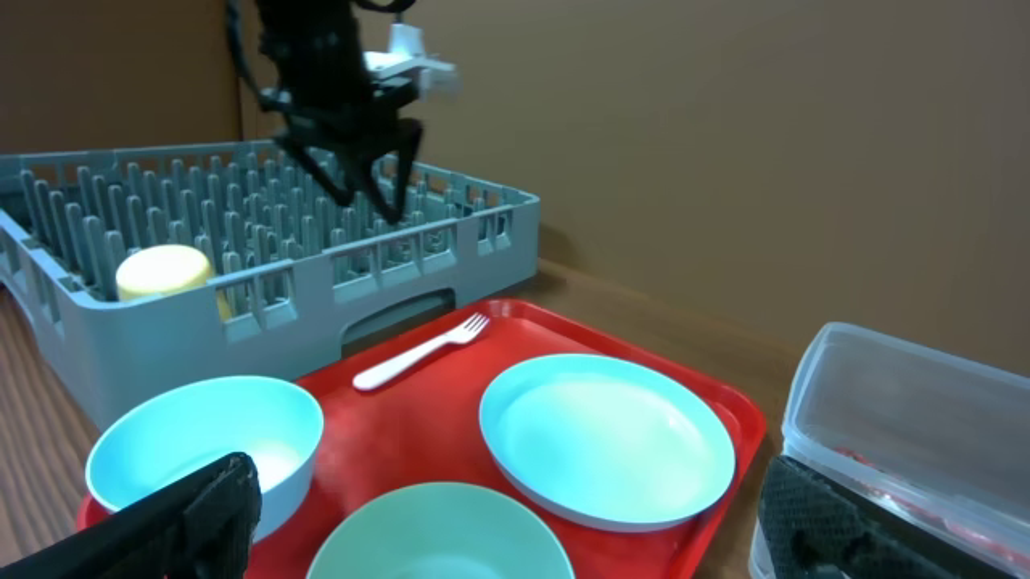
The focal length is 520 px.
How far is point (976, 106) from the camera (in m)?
0.44
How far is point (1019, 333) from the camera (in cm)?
45.8
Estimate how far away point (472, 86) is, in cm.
74.6
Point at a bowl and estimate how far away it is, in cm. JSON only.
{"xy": [251, 415], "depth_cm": 34.5}
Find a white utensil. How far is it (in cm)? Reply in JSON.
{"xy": [462, 335], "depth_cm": 50.5}
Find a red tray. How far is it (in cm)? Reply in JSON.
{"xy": [403, 439], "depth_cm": 37.5}
